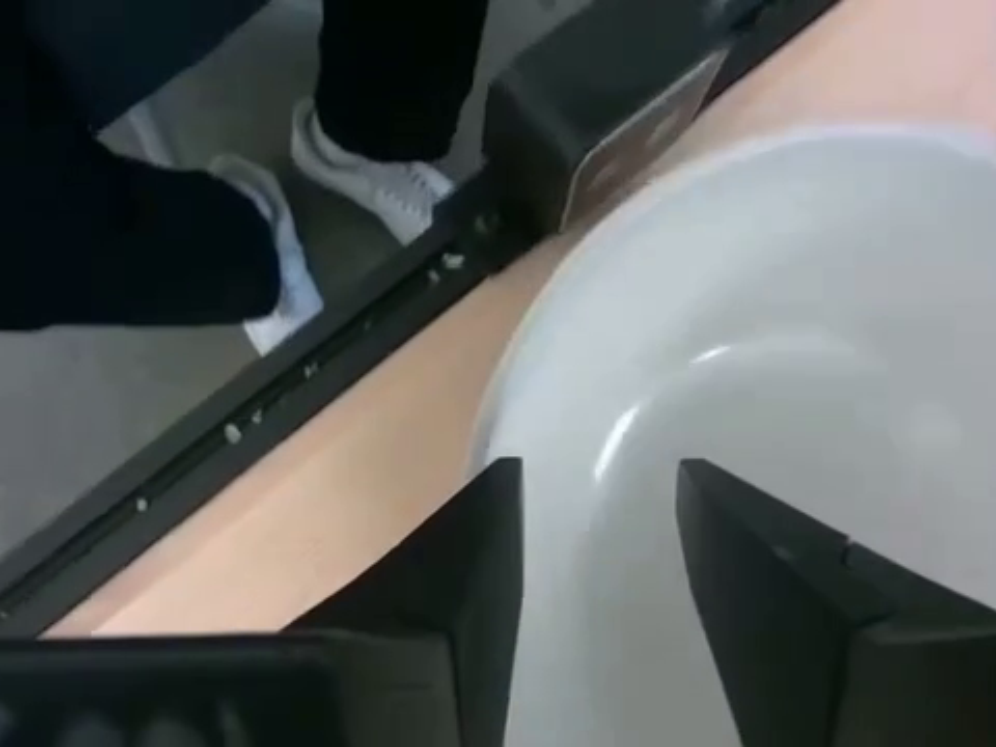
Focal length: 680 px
how far ahead of the gripper tips is the white bowl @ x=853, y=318 along its axis
Answer in a sentence.
The forward distance from the fingertips along the approach axis to the white bowl is 4.7 cm.

how to center the jaws on the white bowl? left or right, up or down, how much
Answer in a sentence.
Aligning the claw with the white bowl in the gripper's own frame takes 5.6 cm right and 1.4 cm up.

